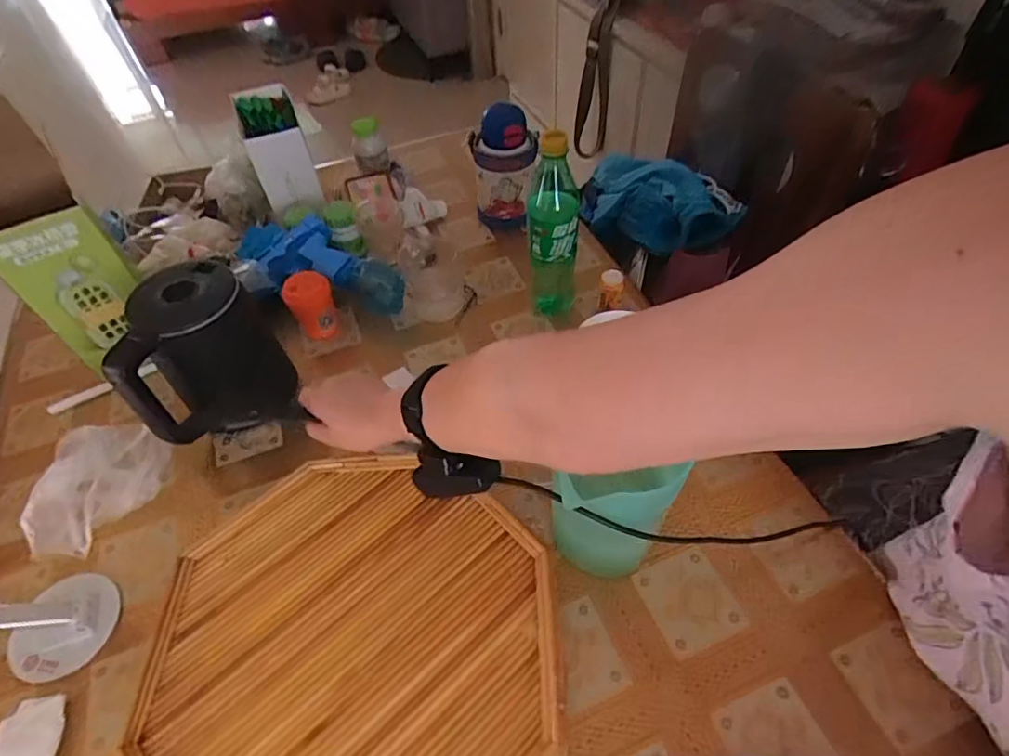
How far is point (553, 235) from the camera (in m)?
0.636
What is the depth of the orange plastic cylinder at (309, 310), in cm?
72.5
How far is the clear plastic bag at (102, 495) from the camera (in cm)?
57.4
